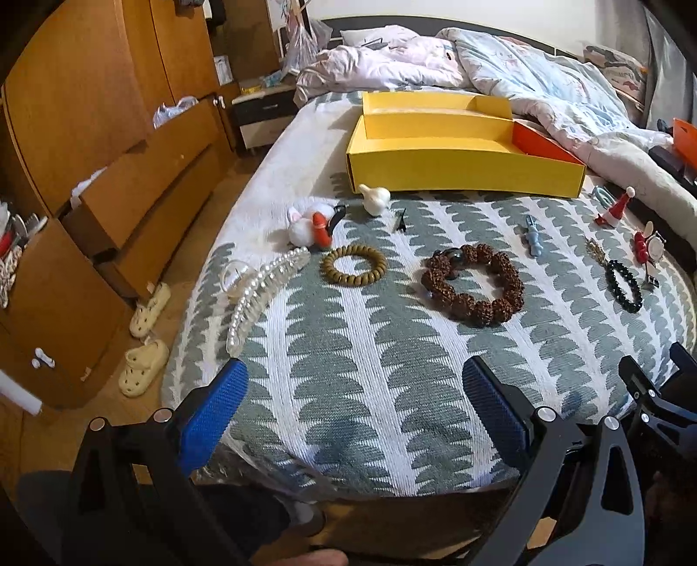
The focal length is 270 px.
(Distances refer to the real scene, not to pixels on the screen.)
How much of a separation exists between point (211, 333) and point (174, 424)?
0.536 ft

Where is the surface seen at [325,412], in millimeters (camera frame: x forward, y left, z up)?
(161, 16, -83)

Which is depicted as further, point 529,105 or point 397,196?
point 529,105

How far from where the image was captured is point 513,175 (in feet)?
0.895

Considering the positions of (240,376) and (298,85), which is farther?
(298,85)

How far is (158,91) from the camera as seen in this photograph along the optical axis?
74.4 cm

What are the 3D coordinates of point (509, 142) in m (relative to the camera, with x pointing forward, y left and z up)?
(0.442, -0.337, 0.301)

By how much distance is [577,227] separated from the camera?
0.820 feet

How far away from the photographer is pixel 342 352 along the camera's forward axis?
0.611 feet

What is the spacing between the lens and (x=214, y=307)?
0.238 metres

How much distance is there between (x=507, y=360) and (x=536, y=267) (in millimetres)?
123

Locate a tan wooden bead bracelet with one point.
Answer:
[354,264]

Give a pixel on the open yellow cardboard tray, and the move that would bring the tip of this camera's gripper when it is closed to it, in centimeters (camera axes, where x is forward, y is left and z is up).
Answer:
(462,172), offset (15.4, -13.5, 16.9)

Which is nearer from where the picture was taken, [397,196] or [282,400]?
[282,400]

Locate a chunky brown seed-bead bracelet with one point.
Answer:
(473, 283)

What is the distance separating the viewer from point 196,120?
0.862m

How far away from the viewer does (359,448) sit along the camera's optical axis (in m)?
0.150

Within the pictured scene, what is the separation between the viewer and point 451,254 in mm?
229

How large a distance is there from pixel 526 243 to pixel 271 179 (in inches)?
15.27

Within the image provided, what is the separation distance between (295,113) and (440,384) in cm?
167.4
